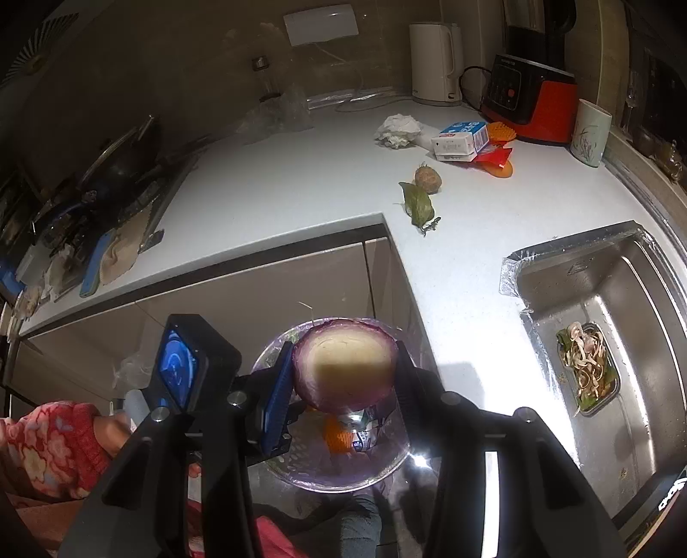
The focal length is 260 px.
Quick one: the surface at column 491, row 471 or the surface at column 428, row 355, which is farther out from the camera?
[1] the surface at column 428, row 355 [2] the surface at column 491, row 471
1
Which is the more distant of the surface at column 338, row 297 and the surface at column 392, row 209?
[1] the surface at column 338, row 297 [2] the surface at column 392, row 209
1
From where this photo was taken, how far away is the surface at column 361, row 213?
[1] 18.5 cm [2] 10.4 cm [3] 32.8 cm [4] 5.8 cm
3
Is the surface at column 470, row 140 in front of the surface at column 156, row 234, as seen from the camera?
[1] No [2] Yes
2
